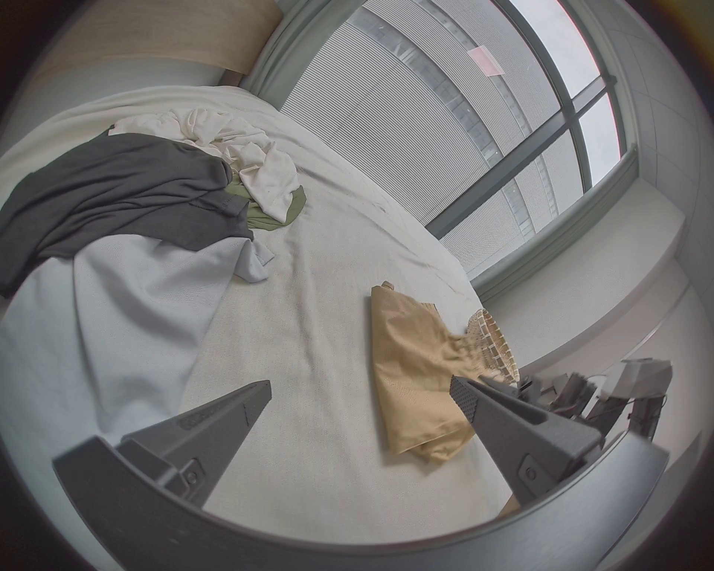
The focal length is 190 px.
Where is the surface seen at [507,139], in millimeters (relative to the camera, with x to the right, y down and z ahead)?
(1071, -1042, 926)

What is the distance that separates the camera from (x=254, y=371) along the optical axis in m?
0.147

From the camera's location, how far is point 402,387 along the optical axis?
219 millimetres

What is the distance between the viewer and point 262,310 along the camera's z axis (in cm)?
18.8

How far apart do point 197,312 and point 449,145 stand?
147.9 cm

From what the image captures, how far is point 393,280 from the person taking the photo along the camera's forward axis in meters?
0.421

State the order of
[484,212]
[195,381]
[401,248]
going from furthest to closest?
[484,212] → [401,248] → [195,381]

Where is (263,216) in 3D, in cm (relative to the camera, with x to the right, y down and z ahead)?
(-13.5, -10.0, 25.2)

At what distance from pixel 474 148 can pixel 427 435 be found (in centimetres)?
158.3

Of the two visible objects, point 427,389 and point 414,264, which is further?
point 414,264

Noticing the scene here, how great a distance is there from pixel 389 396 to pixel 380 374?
0.028 metres

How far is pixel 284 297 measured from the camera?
0.216 m

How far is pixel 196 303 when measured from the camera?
13.3 cm

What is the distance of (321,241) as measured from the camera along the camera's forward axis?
327mm

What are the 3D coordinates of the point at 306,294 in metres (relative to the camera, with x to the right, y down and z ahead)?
(-0.063, 0.011, 0.239)

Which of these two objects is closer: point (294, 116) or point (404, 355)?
point (404, 355)

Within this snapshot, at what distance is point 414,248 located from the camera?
0.682 m

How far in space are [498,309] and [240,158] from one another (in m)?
2.244

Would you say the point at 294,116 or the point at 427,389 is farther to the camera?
the point at 294,116

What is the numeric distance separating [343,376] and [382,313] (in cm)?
10.8

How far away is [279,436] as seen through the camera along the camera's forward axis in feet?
0.407

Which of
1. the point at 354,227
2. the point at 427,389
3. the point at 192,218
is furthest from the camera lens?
the point at 354,227

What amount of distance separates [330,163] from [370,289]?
566mm
